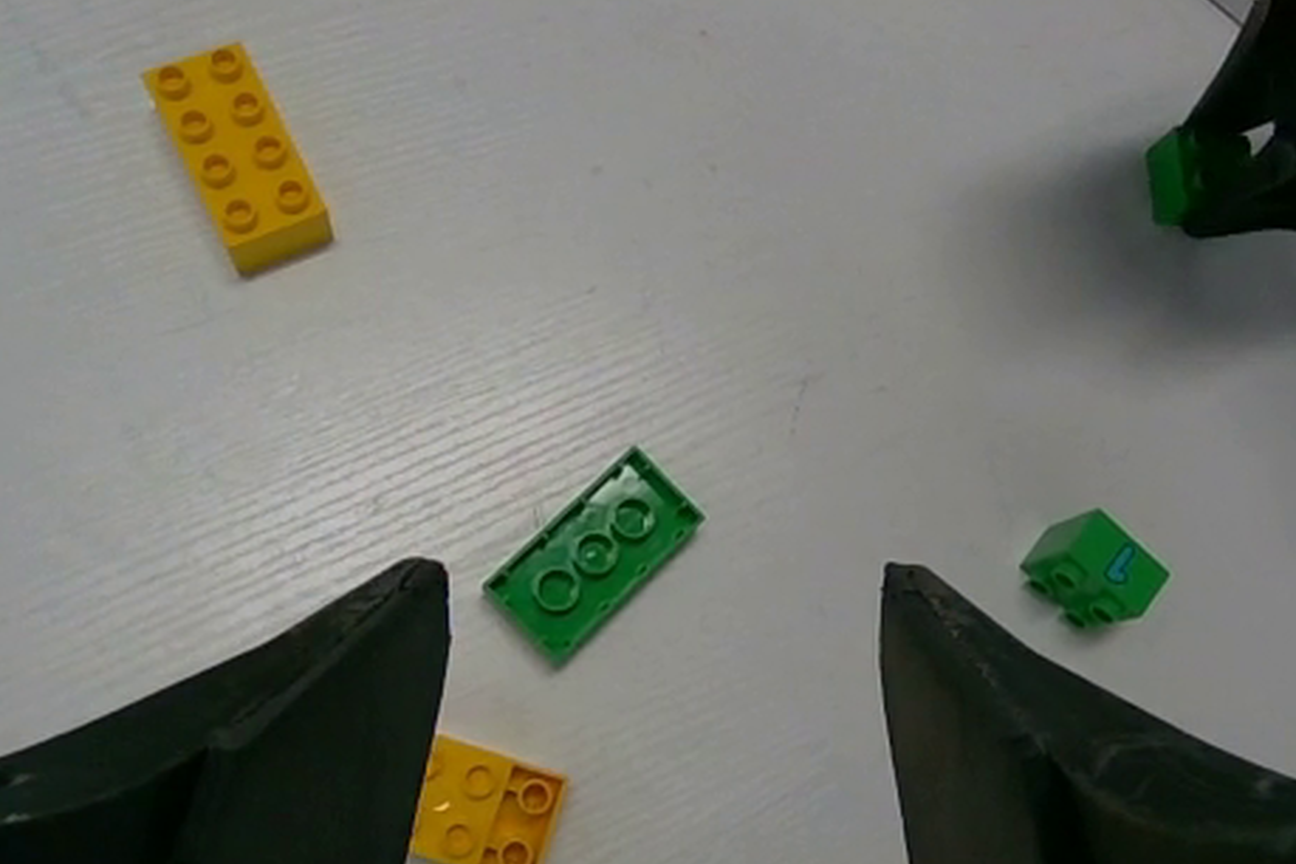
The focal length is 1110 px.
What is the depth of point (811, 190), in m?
0.393
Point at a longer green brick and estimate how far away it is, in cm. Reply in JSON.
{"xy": [594, 557], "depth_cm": 33.7}
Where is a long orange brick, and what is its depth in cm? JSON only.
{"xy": [235, 153], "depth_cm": 33.2}
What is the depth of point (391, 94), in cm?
36.8
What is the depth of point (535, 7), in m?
0.388
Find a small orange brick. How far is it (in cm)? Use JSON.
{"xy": [489, 806], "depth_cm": 30.1}
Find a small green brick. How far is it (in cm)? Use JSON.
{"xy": [1094, 566], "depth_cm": 34.5}
